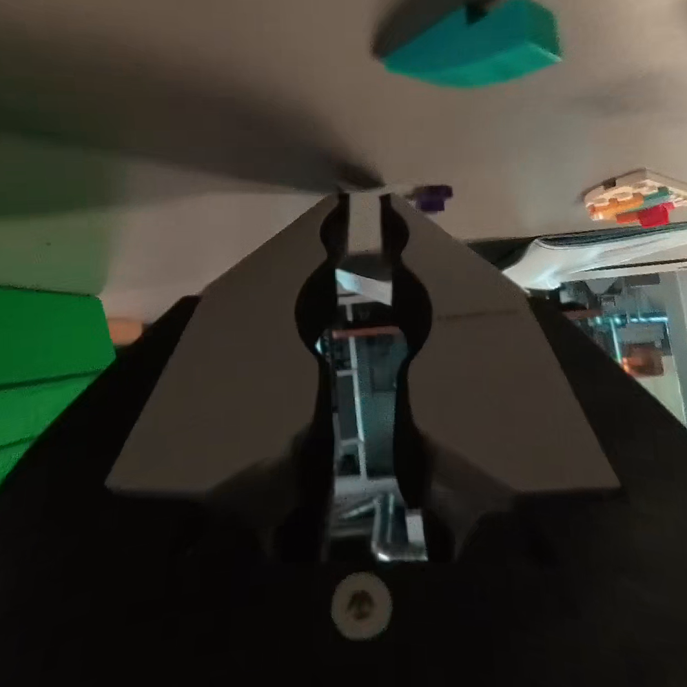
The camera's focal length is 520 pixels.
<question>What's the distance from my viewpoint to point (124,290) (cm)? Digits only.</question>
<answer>33.7</answer>
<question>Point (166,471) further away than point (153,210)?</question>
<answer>no</answer>
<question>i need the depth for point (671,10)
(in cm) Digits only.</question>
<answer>6.6</answer>
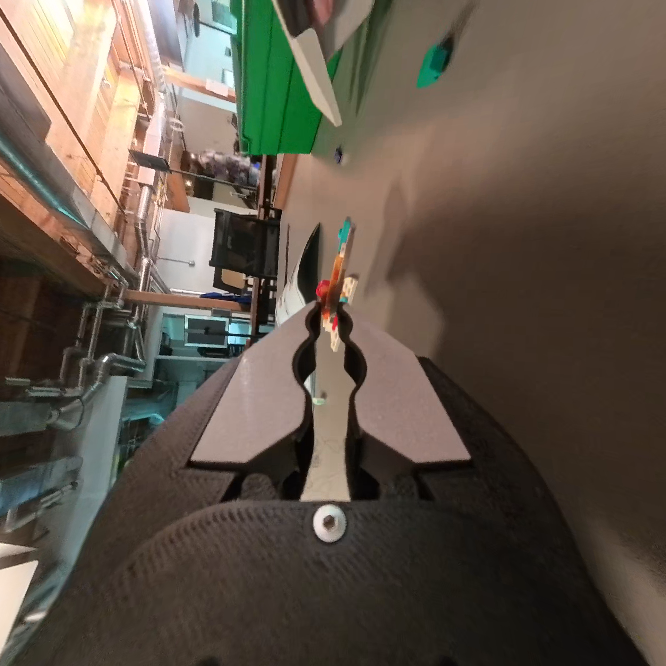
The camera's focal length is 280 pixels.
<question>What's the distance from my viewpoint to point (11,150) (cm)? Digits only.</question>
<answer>229.3</answer>
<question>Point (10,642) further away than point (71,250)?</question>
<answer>no</answer>
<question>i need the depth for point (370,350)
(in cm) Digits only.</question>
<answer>10.0</answer>
